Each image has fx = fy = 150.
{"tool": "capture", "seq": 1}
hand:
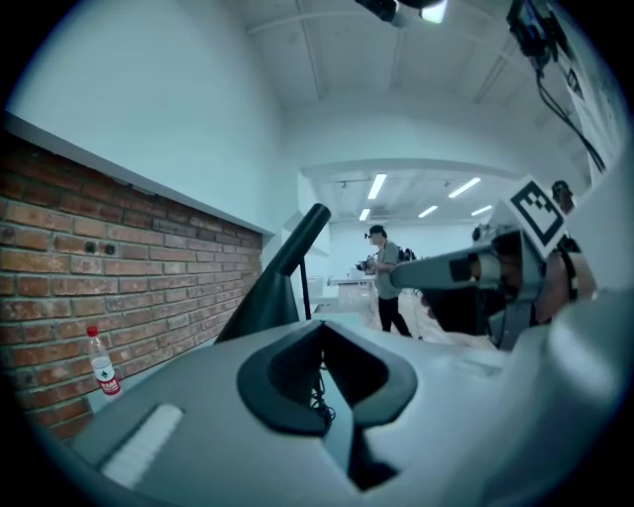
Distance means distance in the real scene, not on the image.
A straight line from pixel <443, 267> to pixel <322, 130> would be 1.86 m long.
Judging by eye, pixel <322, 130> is 1.39 m from the camera.
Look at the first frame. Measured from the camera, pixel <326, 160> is 1.38 m away.
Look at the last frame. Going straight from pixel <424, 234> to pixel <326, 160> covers 4.61 m.
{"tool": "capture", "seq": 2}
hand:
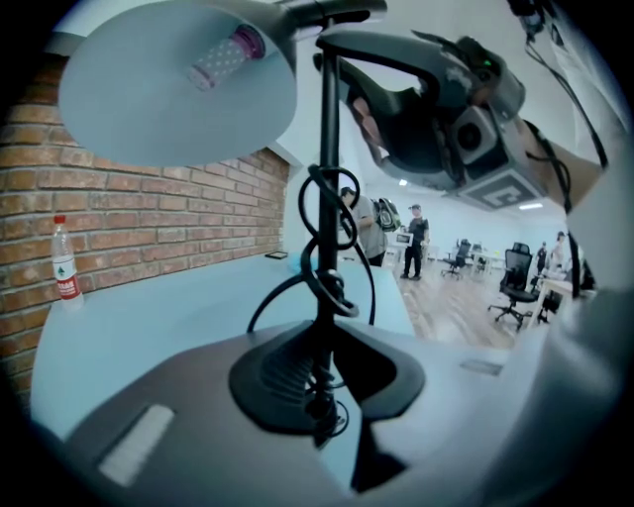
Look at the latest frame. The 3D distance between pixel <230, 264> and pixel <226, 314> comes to 0.41 m.
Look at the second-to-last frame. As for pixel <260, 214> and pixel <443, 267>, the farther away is pixel <260, 214>.
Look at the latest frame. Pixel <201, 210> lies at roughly 0.53 m from the camera.
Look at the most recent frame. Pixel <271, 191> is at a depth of 0.96 m.
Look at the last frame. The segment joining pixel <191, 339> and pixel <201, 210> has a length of 0.54 m.
